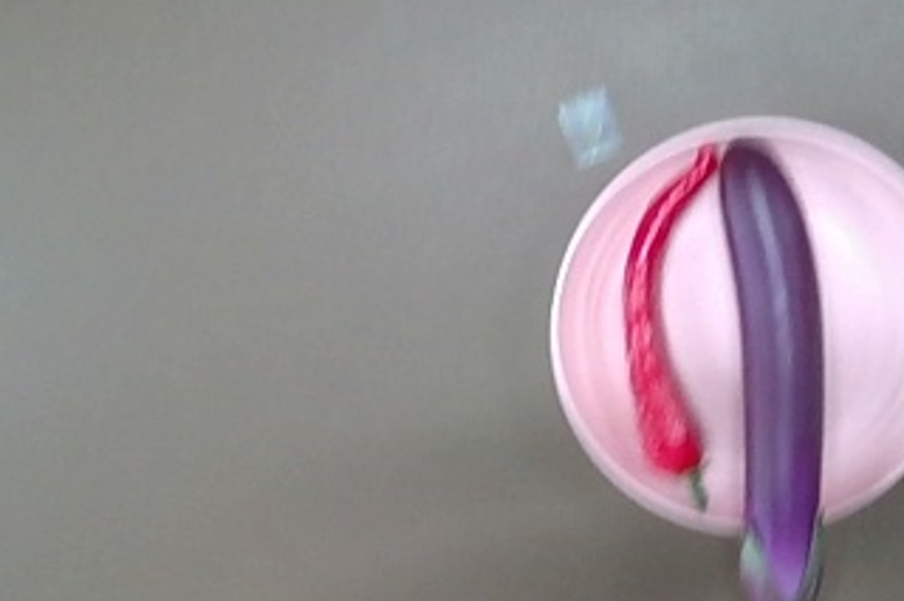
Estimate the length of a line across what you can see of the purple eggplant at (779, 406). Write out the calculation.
Actual size: about 3.7 cm
Opposite edges: (743, 408), (822, 404)
Size in the image = sqrt((822 - 743)^2 + (408 - 404)^2) = 79 px
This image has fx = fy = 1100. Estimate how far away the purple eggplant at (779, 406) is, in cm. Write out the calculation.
Depth = focal length * actual size / size in the image = 1100 * 3.7 / 79 = 51.5 cm
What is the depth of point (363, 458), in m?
0.588
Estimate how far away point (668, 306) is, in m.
0.547
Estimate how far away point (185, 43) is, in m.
0.559
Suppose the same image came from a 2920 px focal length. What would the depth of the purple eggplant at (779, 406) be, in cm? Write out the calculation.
Depth = focal length * actual size / size in the image = 2920 * 3.7 / 79 = 136.8 cm
